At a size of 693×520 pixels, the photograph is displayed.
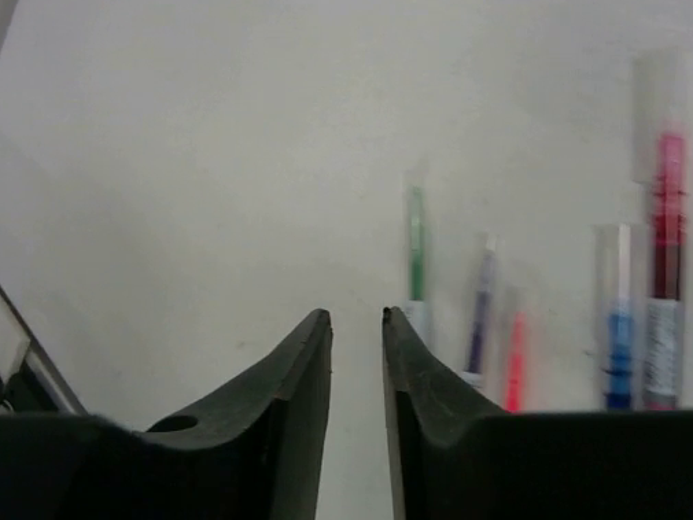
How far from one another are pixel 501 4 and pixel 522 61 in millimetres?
25

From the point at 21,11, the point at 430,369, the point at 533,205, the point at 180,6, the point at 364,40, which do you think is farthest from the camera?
the point at 21,11

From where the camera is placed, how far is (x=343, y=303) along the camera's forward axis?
241mm

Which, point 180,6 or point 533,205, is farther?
point 180,6

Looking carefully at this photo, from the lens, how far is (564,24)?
0.189 m

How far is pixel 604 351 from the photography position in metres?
0.180

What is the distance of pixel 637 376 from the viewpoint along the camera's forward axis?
171 millimetres

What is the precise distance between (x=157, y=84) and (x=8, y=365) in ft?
0.753

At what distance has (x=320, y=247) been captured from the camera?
9.78 inches

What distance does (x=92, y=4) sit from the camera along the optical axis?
35.8 centimetres

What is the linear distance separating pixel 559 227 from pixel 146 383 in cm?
24.3

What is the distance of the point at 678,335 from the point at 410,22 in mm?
157

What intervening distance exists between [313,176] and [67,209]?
20.5cm

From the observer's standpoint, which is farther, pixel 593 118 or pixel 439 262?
pixel 439 262

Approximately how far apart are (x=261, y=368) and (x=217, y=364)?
7.59 inches

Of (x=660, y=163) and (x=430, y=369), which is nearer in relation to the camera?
(x=430, y=369)

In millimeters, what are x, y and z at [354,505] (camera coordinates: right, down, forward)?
(4, 106, 236)

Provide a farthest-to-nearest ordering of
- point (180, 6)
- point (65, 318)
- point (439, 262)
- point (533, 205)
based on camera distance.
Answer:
point (65, 318) > point (180, 6) > point (439, 262) > point (533, 205)

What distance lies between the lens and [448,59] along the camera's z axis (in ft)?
0.703

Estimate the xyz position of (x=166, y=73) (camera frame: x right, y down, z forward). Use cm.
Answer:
(-10.3, -10.7, 31.3)

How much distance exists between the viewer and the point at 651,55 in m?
0.173

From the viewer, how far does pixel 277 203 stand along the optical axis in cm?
26.4

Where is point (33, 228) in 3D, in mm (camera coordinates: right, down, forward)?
(-220, -22, 391)
